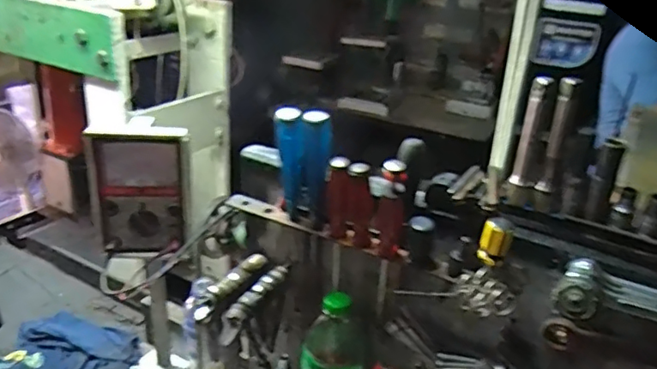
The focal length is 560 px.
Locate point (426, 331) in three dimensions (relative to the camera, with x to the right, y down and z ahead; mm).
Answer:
(108, 162, 613)

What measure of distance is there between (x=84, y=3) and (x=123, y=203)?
583 millimetres

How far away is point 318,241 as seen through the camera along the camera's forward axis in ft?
2.069

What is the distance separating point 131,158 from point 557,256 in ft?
1.652

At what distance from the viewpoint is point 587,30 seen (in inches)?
99.66

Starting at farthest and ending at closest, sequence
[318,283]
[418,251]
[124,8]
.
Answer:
[124,8], [318,283], [418,251]

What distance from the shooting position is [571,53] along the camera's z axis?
8.573 feet

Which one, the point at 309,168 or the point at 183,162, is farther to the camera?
the point at 183,162

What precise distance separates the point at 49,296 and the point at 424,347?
831mm

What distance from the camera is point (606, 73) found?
1.795 metres

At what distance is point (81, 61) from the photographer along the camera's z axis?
1.046 m

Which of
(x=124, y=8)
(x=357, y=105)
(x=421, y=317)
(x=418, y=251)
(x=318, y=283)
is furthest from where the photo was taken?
(x=357, y=105)

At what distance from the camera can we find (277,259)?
2.306ft

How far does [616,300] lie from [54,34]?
106.5 centimetres

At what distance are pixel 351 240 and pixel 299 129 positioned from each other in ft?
0.438

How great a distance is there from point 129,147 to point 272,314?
27.9 centimetres

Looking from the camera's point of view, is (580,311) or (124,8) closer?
(580,311)

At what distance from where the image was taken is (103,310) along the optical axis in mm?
1069

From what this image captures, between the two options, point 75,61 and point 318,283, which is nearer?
point 318,283

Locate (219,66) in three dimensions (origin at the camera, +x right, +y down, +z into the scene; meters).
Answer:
(-0.263, -0.284, 1.344)

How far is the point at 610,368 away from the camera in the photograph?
535 mm

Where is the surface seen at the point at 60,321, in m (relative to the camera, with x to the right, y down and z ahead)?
(-0.474, 0.242, 0.989)

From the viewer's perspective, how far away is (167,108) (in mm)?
1190
